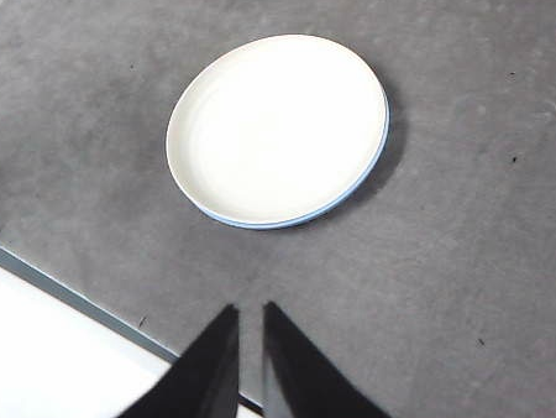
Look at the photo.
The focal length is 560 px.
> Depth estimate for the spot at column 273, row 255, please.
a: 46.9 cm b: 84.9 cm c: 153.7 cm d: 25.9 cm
a
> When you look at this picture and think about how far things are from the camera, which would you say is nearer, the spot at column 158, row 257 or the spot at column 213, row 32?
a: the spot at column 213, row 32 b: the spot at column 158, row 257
b
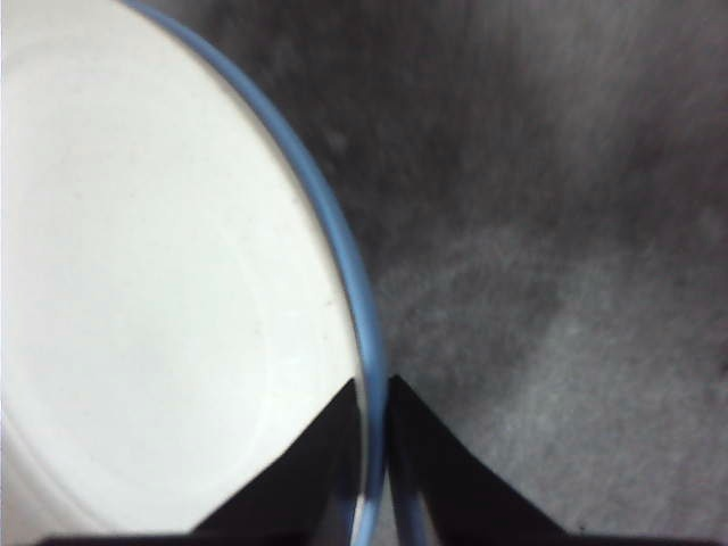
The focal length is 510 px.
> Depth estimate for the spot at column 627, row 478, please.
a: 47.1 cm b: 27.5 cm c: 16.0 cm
c
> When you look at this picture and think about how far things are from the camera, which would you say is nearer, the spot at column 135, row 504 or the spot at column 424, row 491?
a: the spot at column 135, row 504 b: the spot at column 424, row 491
b
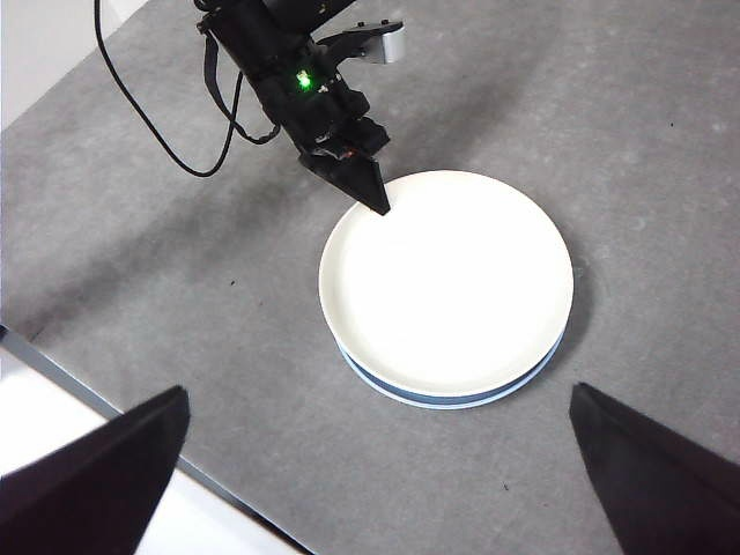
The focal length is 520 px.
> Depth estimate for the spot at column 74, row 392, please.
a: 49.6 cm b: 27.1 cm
a
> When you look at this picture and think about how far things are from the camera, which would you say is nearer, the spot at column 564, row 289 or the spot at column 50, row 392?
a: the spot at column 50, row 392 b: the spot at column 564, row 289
b
